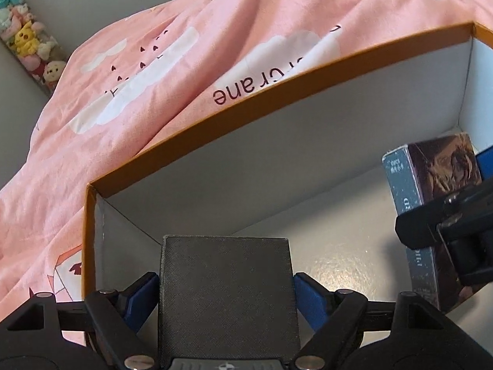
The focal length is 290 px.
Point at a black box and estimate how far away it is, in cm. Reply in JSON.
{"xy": [226, 291], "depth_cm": 13.2}
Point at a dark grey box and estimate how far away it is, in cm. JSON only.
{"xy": [225, 318], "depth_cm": 12.6}
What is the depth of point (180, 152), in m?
0.160
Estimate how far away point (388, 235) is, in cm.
19.1
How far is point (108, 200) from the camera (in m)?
0.173
